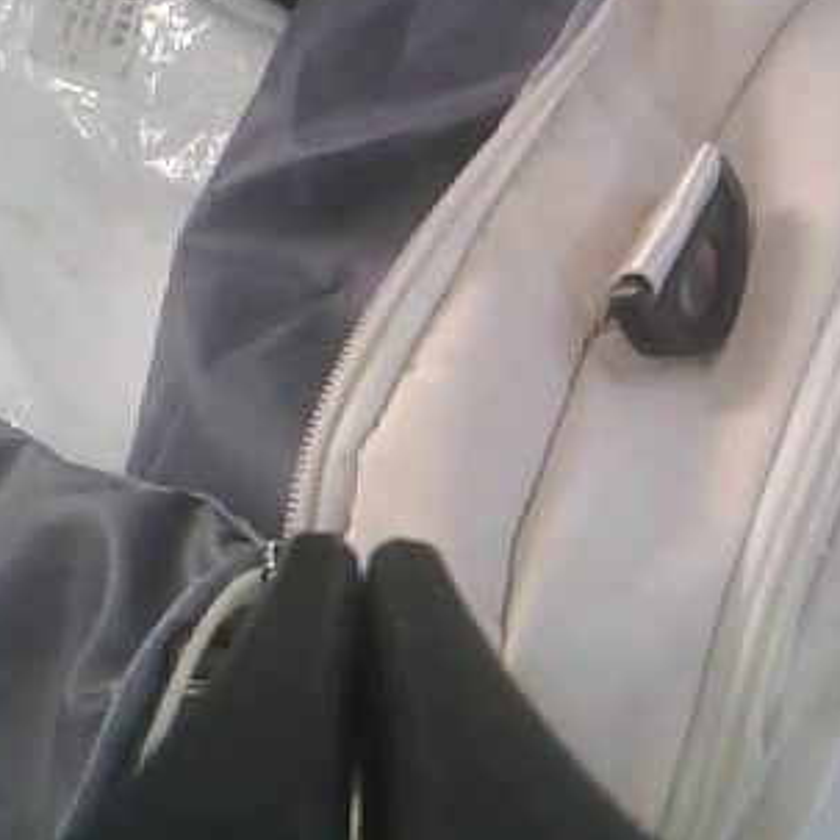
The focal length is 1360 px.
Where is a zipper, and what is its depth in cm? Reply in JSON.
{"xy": [824, 442], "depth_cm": 25.0}
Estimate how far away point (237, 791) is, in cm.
7.7
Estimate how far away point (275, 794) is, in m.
0.077
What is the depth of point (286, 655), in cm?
9.3
